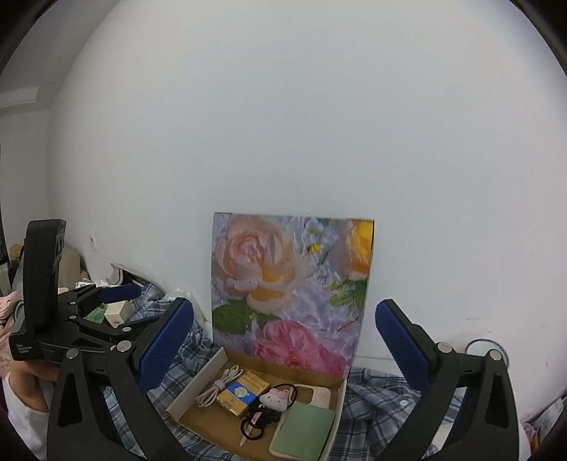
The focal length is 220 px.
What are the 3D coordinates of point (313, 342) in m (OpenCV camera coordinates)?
(0.050, 0.177, 0.335)

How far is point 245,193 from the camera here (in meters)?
0.389

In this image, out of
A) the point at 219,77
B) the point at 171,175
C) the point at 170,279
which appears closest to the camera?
the point at 219,77

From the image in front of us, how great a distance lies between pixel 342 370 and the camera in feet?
1.029

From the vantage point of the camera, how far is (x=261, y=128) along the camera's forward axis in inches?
13.78

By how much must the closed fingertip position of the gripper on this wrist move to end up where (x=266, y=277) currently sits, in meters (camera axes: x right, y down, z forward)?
(-0.030, 0.033, 0.238)

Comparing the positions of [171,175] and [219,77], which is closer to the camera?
[219,77]

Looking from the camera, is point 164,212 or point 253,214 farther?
point 164,212

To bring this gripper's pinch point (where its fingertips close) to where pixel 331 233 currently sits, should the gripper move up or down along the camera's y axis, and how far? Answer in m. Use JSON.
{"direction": "up", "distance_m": 0.042}

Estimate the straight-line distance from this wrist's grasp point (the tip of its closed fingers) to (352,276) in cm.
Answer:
20.9

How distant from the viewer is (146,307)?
1.384 feet

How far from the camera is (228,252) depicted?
1.312 ft

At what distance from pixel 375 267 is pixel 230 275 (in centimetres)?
25.9

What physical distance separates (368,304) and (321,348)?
114mm

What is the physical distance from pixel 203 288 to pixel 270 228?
0.256m

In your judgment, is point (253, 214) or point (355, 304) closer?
point (355, 304)

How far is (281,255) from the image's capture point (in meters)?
0.356

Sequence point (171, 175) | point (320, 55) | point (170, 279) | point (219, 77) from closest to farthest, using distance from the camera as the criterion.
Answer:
point (320, 55) < point (219, 77) < point (171, 175) < point (170, 279)

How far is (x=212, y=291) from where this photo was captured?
418mm

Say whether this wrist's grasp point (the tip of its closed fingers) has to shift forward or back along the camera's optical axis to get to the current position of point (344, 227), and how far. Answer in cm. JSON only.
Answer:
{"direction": "forward", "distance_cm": 18.6}

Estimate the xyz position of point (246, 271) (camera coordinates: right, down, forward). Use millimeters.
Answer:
(-66, 61, 384)

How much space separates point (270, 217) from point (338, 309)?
0.607 feet

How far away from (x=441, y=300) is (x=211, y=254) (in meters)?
0.473

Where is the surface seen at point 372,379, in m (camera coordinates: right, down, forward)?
(0.156, 0.249, 0.298)

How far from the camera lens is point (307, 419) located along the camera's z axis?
237 millimetres

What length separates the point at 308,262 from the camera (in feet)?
1.106

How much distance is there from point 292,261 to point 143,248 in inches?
19.04
